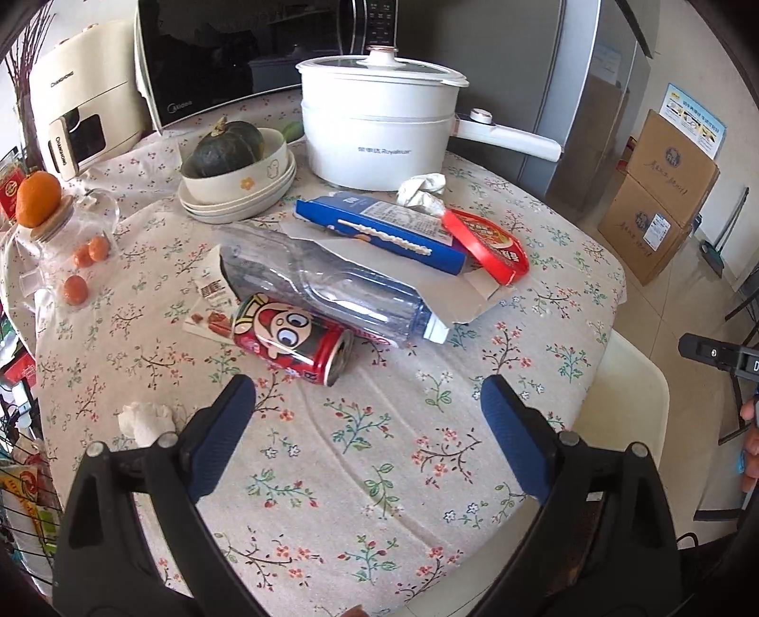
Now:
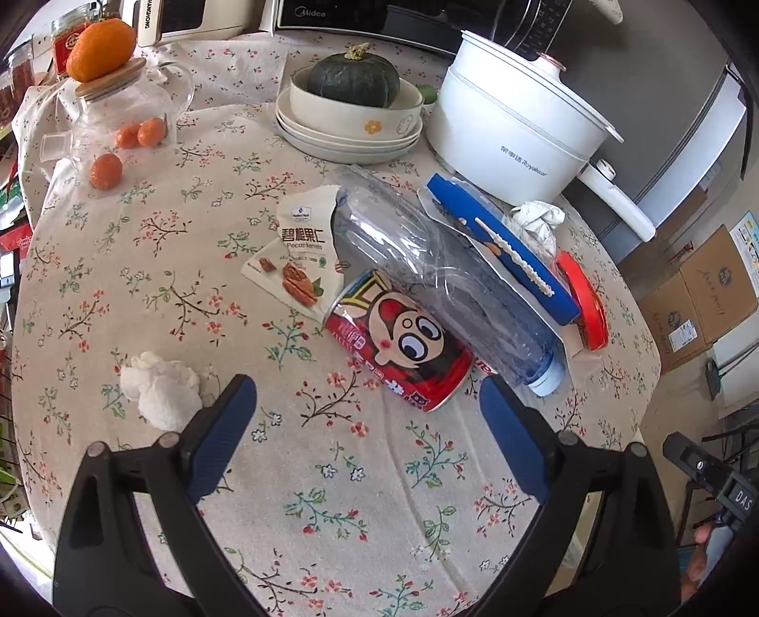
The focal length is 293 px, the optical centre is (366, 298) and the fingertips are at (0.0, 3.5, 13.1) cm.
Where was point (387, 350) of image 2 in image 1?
[272, 346]
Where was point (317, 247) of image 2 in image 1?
[223, 293]
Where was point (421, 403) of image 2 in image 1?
[313, 378]
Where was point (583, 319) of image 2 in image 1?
[478, 261]
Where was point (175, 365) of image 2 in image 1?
[152, 404]
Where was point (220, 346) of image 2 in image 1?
[180, 385]
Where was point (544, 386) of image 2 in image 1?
[436, 334]
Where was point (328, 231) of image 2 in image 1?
[223, 279]
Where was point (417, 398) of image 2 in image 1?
[308, 376]
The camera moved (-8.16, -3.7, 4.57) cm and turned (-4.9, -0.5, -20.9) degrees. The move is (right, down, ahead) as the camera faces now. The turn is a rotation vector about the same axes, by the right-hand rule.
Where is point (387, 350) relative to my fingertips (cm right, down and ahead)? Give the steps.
In image 1: (272, 346)
Lens distortion: small
Corrected for the turn = (272, 346) rotated by (4.9, 0.5, 20.9) degrees = (269, 285)
Parallax in x = 269 - 387 = -118 px
Pixels from centre = 269 - 366 = -97 px
Depth = (focal length × move right - pixels from centre × move ahead) / parallax = (293 × (-8.16) - (-97) × 4.57) / (-118) = (-2390.88 - (-443.29)) / (-118) = -1947.59 / (-118) = 16.5 cm
Right of the camera = (x - centre x) × depth / focal length = (387 - 366) × 16.5 / 293 = 1.2 cm
Down from the camera = (y - centre y) × depth / focal length = (350 - 298) × 16.5 / 293 = 2.9 cm
From the fingertips = (right, down, depth) - fingertips = (1.2, 2.9, 16.5) - (0.0, 3.5, 13.1) = (1.2, -0.6, 3.4) cm
Between the fingers? no
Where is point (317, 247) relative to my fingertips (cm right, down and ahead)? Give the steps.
In image 1: (223, 293)
Lens distortion: too large to triangulate
Estimated depth ≈ 19.8 cm
Right of the camera = (x - centre x) × depth / focal length = (317 - 366) × 19.8 / 293 = -3.3 cm
Down from the camera = (y - centre y) × depth / focal length = (247 - 298) × 19.8 / 293 = -3.4 cm
From the fingertips = (right, down, depth) - fingertips = (-3.3, -3.4, 19.8) - (0.0, 3.5, 13.1) = (-3.3, -6.9, 6.7) cm
Between the fingers? no
